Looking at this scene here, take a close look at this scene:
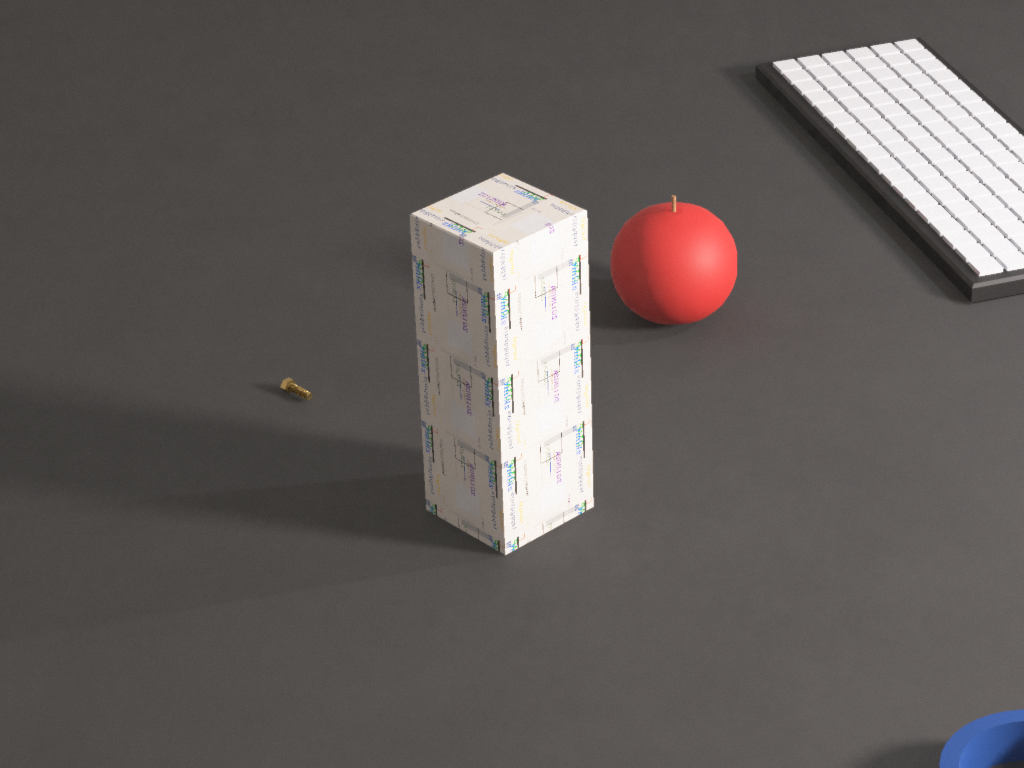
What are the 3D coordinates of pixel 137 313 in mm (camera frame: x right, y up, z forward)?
(-236, 44, 1810)

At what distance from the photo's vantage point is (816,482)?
1.62 metres

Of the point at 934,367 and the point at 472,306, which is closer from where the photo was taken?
the point at 472,306

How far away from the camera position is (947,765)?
1356mm

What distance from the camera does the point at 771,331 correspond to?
1.76m

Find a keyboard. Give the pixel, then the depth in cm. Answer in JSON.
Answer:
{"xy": [919, 153], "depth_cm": 193.8}

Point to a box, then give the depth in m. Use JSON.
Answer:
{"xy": [504, 360], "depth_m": 1.503}

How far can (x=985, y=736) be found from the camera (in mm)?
1380

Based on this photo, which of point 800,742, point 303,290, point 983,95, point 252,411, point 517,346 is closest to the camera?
point 800,742

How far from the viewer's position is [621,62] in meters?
2.12

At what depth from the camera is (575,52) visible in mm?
2133

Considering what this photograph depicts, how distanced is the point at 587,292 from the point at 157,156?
0.56m

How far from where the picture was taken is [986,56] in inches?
82.80

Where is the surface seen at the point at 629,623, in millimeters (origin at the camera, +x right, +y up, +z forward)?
(61, -125, 1504)

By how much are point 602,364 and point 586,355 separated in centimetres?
18.9

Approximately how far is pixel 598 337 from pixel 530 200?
0.26 metres

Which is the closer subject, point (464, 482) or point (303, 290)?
point (464, 482)

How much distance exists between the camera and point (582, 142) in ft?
6.57

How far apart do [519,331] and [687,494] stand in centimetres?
16.7
